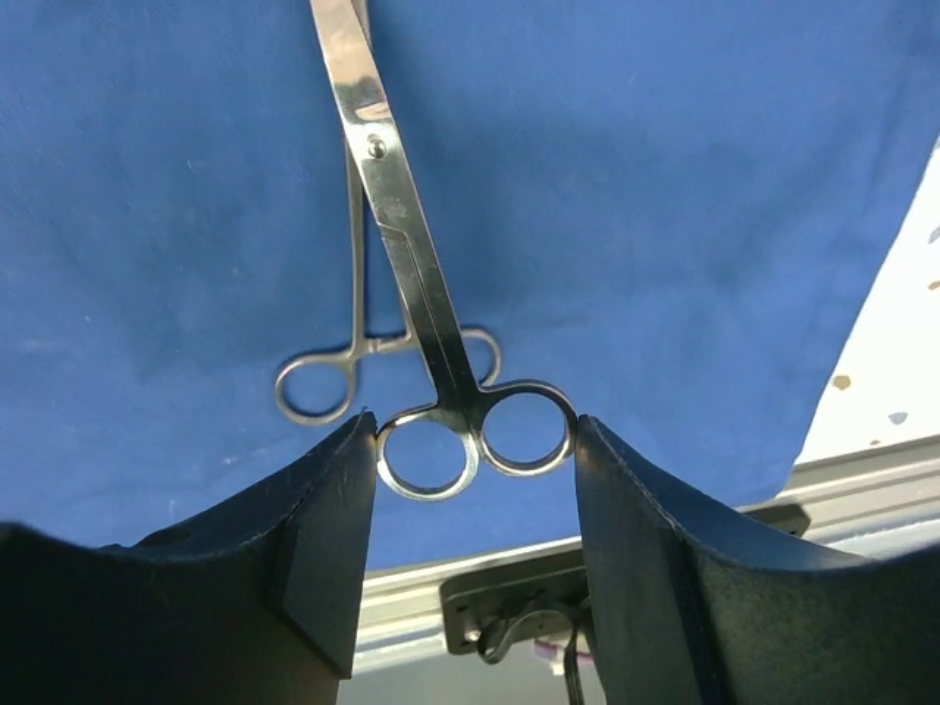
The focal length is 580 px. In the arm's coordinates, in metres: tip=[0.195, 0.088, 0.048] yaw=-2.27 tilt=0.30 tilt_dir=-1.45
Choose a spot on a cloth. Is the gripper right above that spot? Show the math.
Cloth: pixel (667, 187)
Going straight down, the gripper lands at: (476, 431)
Gap right in the picture ≈ 0.061 m
Gap up in the picture ≈ 0.047 m
Picture right, in the arm's axes = (cos(yaw), sin(yaw)) = (cos(-2.27), sin(-2.27)) = (-0.644, -0.765)
Picture up, in the arm's axes = (-sin(yaw), cos(yaw)) = (0.765, -0.644)
Move = gap right * picture right + gap up * picture up = 0.061 * (-0.644, -0.765) + 0.047 * (0.765, -0.644) = (-0.003, -0.077) m
Goal = tip + move = (0.195, 0.088) + (-0.003, -0.077) = (0.192, 0.011) m
Length of the move = sqrt((-0.003)^2 + (-0.077)^2) = 0.077 m
Lined up (within 0.02 m)? 0.077 >= 0.02, so no
